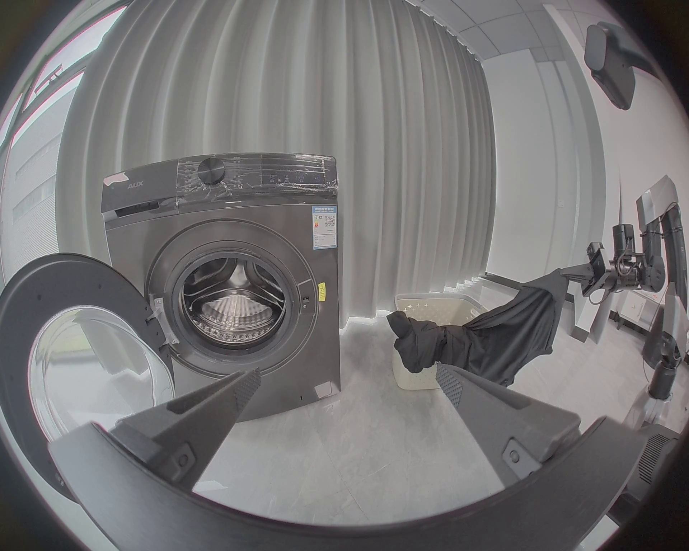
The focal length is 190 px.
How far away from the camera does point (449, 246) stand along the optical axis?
56.85 inches

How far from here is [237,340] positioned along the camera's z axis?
525 mm

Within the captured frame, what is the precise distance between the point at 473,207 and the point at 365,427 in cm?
192.4

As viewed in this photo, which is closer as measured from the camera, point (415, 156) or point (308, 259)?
point (308, 259)

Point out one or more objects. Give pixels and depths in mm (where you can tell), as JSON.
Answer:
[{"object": "round washer door", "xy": [79, 359]}, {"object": "washing machine", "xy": [237, 288], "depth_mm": 604}, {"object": "garment", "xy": [495, 338]}]

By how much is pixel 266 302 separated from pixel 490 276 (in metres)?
2.494

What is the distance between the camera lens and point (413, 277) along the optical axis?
1.325 meters

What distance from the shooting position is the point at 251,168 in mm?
344

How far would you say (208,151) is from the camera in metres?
0.577

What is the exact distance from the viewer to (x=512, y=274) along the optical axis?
171.4 cm

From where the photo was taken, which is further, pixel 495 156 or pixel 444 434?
pixel 495 156

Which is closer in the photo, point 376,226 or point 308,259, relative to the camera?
point 308,259

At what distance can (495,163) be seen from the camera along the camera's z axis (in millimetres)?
1592

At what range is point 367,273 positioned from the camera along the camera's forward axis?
1134mm

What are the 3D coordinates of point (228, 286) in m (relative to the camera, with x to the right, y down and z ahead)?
(-0.394, 0.041, 0.576)

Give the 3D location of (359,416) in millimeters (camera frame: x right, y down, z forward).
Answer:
(55, 524, 585)

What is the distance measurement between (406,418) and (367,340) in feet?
1.649

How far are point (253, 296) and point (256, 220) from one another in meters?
0.329
